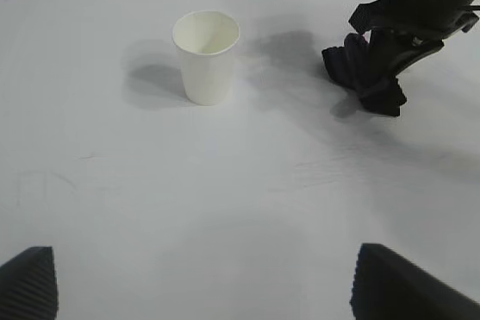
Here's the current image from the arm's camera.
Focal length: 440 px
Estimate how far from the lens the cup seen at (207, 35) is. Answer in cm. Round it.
50 cm
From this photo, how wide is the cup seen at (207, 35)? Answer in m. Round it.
0.06 m
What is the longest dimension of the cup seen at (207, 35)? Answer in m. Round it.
0.10 m
